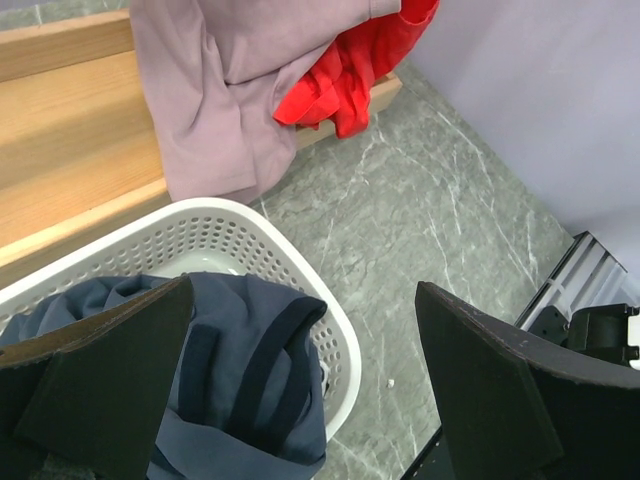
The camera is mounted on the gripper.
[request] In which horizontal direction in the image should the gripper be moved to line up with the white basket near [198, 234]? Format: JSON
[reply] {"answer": "left"}
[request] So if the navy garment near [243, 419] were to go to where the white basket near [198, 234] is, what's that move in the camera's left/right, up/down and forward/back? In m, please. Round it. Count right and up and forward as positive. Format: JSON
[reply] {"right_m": -0.07, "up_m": 0.12, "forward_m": 0.14}
